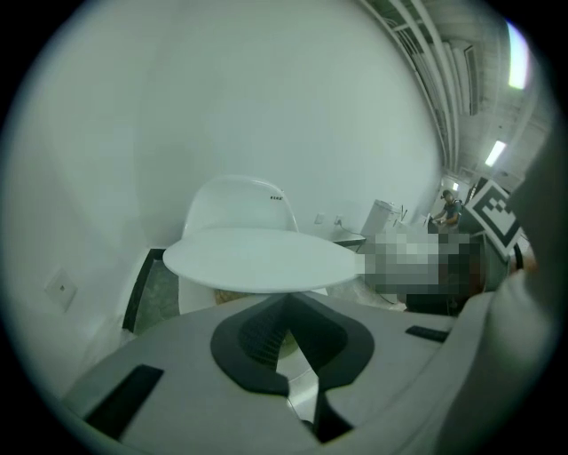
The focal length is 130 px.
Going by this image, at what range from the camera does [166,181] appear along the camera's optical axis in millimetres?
511

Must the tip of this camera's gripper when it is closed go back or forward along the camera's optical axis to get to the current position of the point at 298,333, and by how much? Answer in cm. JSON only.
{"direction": "back", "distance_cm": 2.3}

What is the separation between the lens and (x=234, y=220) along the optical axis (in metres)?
0.435

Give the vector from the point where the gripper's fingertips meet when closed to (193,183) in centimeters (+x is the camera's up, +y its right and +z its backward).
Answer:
(26.7, -46.2, -46.6)

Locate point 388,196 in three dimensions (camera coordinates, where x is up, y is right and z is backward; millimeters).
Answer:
(336, 1187, -1280)

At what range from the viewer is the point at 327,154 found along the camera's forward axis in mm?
781

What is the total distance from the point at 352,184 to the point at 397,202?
3.374 ft

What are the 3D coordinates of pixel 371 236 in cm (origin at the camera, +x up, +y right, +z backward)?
(-7.7, 63.4, -86.9)

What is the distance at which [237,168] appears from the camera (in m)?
0.632

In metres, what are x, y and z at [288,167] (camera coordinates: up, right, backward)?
(0.340, 0.028, -0.735)

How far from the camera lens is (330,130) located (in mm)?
703

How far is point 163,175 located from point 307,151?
781 millimetres

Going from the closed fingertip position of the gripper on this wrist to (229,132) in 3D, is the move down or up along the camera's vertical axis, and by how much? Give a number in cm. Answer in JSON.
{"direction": "up", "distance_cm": 49.7}

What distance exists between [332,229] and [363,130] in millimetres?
841

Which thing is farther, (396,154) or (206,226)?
(396,154)

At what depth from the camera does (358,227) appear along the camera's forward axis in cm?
128.9

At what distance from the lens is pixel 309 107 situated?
1.947 ft

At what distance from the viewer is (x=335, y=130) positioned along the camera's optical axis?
2.345ft

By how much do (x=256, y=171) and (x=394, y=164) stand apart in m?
1.407

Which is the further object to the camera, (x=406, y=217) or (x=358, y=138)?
(x=406, y=217)

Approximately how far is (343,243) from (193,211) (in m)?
1.329

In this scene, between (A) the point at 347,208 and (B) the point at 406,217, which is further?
(B) the point at 406,217

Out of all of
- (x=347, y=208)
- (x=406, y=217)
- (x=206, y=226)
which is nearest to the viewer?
(x=206, y=226)

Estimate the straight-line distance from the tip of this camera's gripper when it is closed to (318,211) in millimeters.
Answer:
919

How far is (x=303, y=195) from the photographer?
2.828ft

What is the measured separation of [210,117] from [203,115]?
0.117 ft

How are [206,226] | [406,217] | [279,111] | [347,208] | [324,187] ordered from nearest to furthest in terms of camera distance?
1. [206,226]
2. [279,111]
3. [324,187]
4. [347,208]
5. [406,217]
